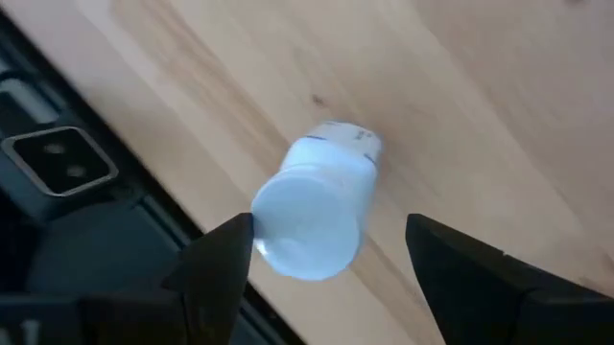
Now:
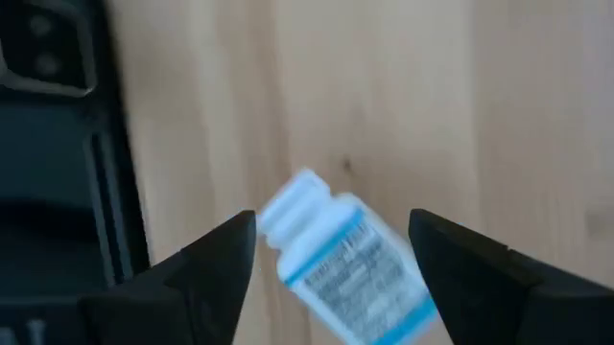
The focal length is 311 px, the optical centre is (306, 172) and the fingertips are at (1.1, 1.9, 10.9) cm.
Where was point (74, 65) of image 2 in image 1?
[97, 165]
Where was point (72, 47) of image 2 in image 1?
[85, 151]
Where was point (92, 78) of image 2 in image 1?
[112, 165]
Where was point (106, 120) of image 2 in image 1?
[141, 186]
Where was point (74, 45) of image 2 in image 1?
[85, 149]
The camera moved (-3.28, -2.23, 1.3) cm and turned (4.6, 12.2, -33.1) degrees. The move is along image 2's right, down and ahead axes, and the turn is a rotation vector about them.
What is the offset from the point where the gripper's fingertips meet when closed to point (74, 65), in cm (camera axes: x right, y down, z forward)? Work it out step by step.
Same point in image 1: (97, 165)
Lens distortion: small
With the camera's turn undone = (97, 165) rotated by (-4.6, -12.2, 33.1) degrees = (31, 37)
Disparity in x = 31 - 74 = -43 px
Pixels from centre = 31 - 306 = -275 px
Depth = (focal length * move right - pixels from centre * move ahead) / disparity = (311 * (-3.28) - (-275) * 1.3) / (-43) = (-1020.08 - (-357.5)) / (-43) = -662.58 / (-43) = 15.4 cm
Right of the camera: about -11.7 cm
Down from the camera: about -5.4 cm
Offset = (right, down, depth) - fingertips = (-11.7, -5.4, 15.4) - (1.1, 1.9, 10.9) = (-12.8, -7.3, 4.5) cm
Would closing now pinch that exact spot? no
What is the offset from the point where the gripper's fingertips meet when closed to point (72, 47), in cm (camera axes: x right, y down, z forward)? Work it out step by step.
Same point in image 1: (85, 151)
Lens distortion: small
With the camera's turn undone = (85, 151) rotated by (-4.6, -12.2, 33.1) degrees = (28, 16)
Disparity in x = 28 - 72 = -44 px
Pixels from centre = 28 - 306 = -278 px
Depth = (focal length * move right - pixels from centre * move ahead) / disparity = (311 * (-3.28) - (-278) * 1.3) / (-44) = (-1020.08 - (-361.4)) / (-44) = -658.68 / (-44) = 15.0 cm
Right of the camera: about -11.5 cm
Down from the camera: about -6.1 cm
Offset = (right, down, depth) - fingertips = (-11.5, -6.1, 15.0) - (1.1, 1.9, 10.9) = (-12.6, -8.0, 4.1) cm
Would closing now pinch that exact spot? no
